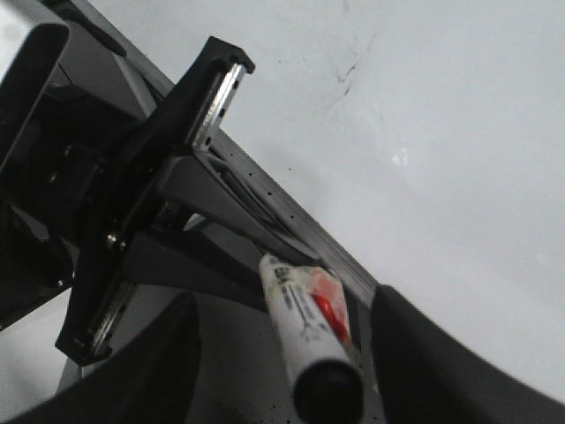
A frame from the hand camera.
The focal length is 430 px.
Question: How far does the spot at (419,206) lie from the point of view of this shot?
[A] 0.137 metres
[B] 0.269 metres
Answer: [B] 0.269 metres

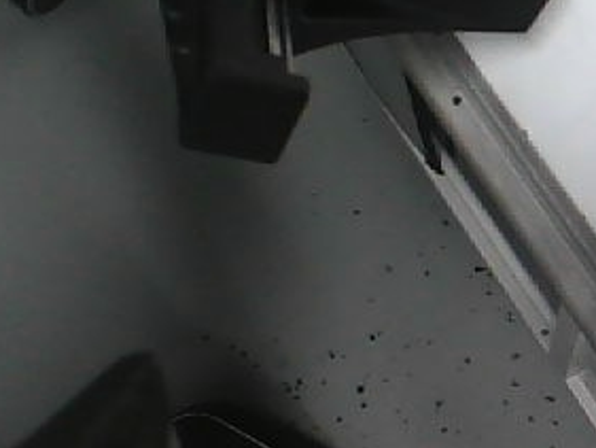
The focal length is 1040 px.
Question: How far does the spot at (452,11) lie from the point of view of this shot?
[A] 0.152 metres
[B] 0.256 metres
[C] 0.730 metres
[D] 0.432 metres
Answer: [B] 0.256 metres

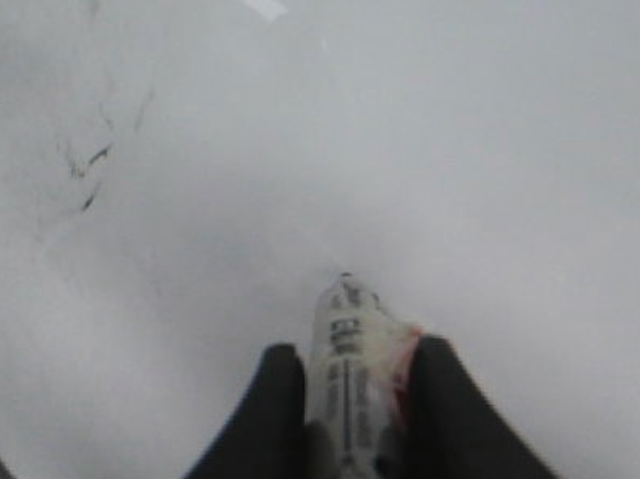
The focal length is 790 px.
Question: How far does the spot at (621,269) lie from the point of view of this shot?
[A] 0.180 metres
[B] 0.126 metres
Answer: [A] 0.180 metres

